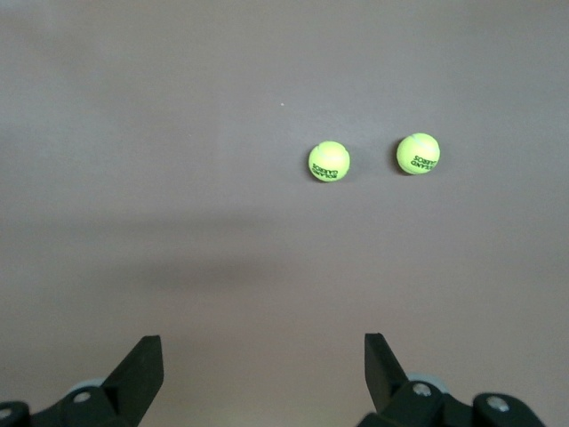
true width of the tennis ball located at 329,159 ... 67 mm.
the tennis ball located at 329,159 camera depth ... 555 mm.
